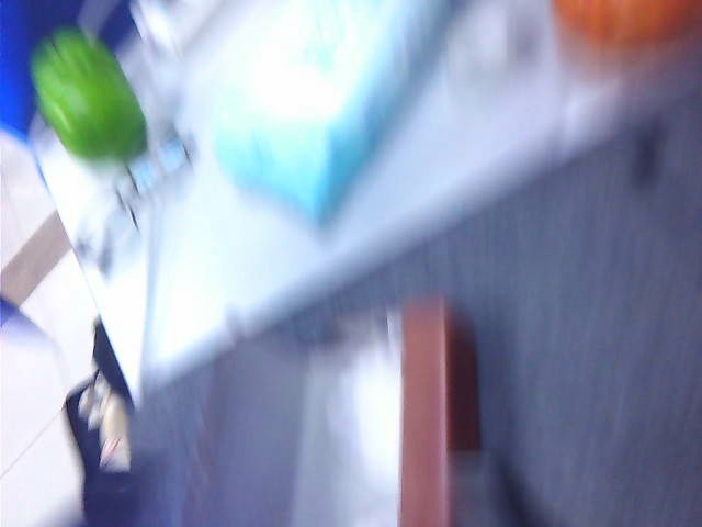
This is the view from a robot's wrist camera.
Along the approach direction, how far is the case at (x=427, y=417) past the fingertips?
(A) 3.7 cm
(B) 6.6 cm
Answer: (B)
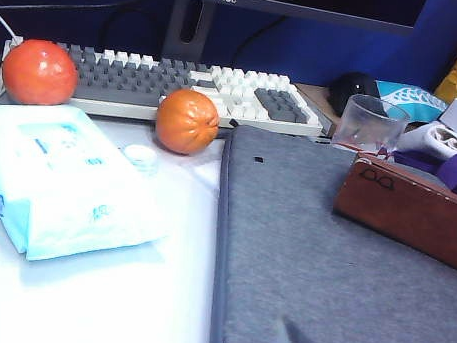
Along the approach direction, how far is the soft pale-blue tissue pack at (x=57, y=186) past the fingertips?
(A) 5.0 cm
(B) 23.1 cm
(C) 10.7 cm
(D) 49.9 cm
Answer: (B)
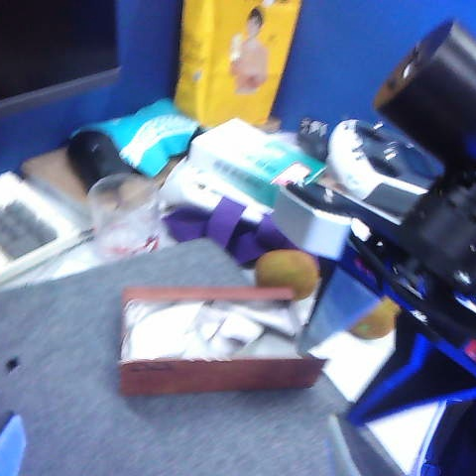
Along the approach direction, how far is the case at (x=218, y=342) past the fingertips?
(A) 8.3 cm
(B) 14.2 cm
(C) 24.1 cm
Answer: (C)
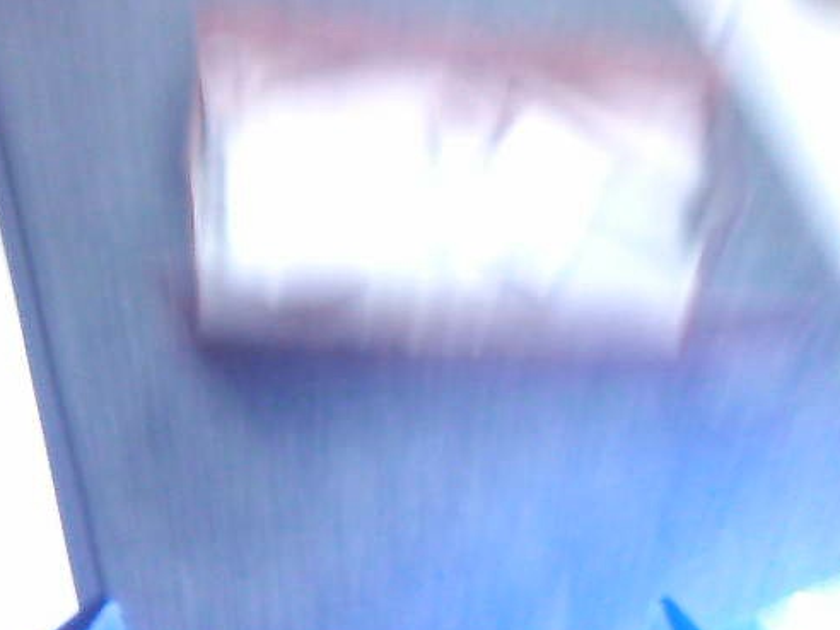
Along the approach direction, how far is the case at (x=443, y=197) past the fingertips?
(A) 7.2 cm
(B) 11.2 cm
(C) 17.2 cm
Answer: (C)
